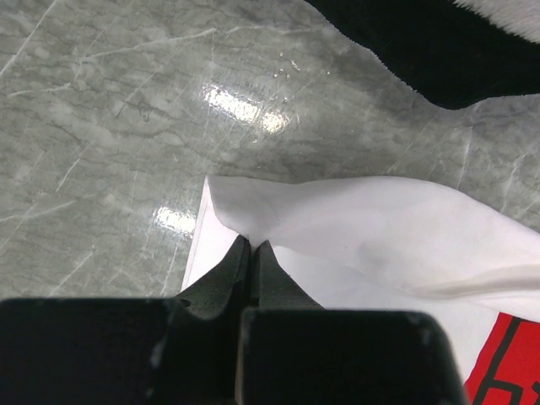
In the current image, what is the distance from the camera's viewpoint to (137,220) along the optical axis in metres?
0.237

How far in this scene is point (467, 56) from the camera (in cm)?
10.7

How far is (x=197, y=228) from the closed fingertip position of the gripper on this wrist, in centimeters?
9.7

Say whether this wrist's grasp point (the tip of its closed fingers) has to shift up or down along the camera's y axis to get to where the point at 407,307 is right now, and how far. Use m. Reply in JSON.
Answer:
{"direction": "down", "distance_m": 0.058}

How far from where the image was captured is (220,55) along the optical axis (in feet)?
0.699

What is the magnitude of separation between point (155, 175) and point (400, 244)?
0.575ft

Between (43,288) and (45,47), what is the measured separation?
0.175 metres

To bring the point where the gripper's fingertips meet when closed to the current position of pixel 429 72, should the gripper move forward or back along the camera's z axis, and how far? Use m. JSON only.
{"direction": "back", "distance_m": 0.026}

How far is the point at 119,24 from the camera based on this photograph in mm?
213

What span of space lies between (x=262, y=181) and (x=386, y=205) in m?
0.084

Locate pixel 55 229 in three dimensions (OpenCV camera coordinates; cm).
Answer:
(-15.9, 1.9, 24.3)

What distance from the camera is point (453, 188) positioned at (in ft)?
0.720

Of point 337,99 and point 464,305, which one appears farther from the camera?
point 464,305

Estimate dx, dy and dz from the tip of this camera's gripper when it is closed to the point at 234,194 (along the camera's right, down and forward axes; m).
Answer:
(-0.017, -0.025, 0.075)

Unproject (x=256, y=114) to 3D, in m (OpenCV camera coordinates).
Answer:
(-0.008, -0.060, 0.218)

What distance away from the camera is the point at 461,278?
23.1 centimetres

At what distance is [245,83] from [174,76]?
0.048m

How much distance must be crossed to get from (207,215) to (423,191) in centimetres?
14.8

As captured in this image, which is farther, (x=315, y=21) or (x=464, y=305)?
(x=464, y=305)

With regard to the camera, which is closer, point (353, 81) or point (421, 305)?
point (353, 81)

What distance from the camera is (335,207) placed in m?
0.219

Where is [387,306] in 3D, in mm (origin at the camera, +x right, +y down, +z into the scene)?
(88, 75, 242)

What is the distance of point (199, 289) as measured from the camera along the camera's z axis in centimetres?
8.6

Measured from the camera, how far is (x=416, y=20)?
0.105 metres

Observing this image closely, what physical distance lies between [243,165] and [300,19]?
0.099m
